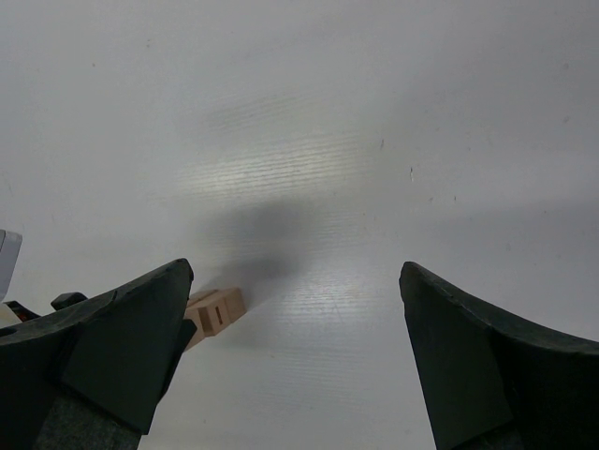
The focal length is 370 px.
- Next: the surface at (486, 371) or the surface at (269, 321), which is closer to the camera?
a. the surface at (486, 371)
b. the surface at (269, 321)
- a
- Next: the surface at (285, 359) or the surface at (362, 142), which is closer to the camera?
a. the surface at (285, 359)
b. the surface at (362, 142)
- b
- Compute the depth of the surface at (133, 213) in camera coordinates.
a. 437 mm
b. 110 mm
c. 220 mm
d. 55 mm
- a
- If you stretched a string from the surface at (362, 142) straight to the surface at (174, 117), how long would it be?
a. 209 mm
b. 402 mm
- a
- Guess how far the surface at (156, 25) is from the lens.
a. 190 mm
b. 388 mm
- b
- From the camera, how far is the surface at (174, 117)?
a. 257 mm
b. 398 mm
- b
